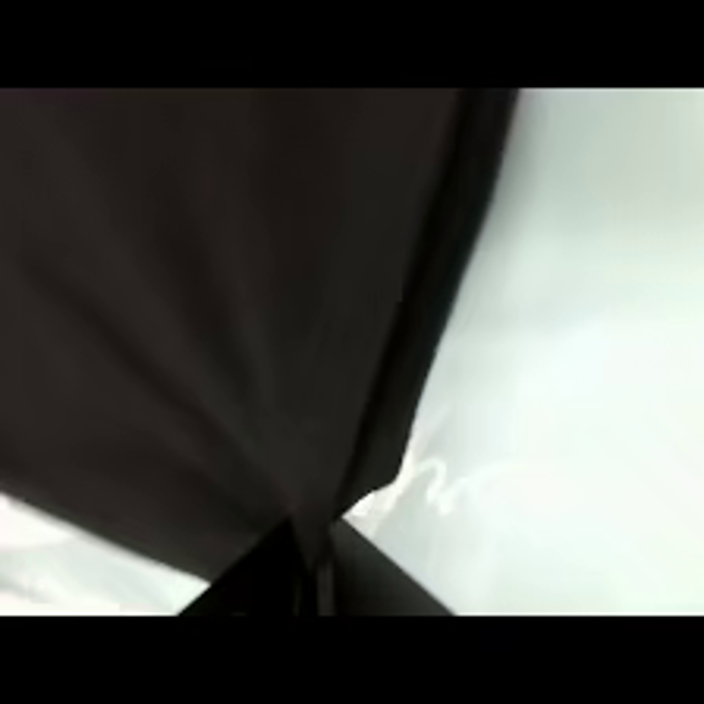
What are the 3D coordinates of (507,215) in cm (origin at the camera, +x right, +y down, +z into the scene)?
(5.3, -4.6, 18.9)

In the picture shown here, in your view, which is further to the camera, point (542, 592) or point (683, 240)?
point (542, 592)

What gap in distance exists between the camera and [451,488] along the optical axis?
239 mm

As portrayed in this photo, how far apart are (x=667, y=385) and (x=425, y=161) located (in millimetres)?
86

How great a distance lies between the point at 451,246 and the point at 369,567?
0.096m

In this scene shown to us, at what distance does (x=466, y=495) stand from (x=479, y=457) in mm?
16

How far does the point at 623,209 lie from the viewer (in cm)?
17.2

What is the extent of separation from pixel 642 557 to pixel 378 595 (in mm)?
113

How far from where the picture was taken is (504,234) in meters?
0.191

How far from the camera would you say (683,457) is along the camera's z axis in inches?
7.58

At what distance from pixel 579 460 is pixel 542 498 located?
0.019 meters

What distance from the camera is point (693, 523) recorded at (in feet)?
0.655

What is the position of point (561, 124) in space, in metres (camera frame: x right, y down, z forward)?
(0.061, -0.063, 0.171)

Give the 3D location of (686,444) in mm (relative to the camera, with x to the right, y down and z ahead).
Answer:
(100, 14, 190)

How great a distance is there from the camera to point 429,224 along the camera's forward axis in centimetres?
20.2

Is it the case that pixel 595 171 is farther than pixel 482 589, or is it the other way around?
pixel 482 589

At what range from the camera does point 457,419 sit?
8.86 inches

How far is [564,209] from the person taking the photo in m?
0.180

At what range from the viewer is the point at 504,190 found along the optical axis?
0.611 ft

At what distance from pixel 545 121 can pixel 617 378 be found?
6.9 cm
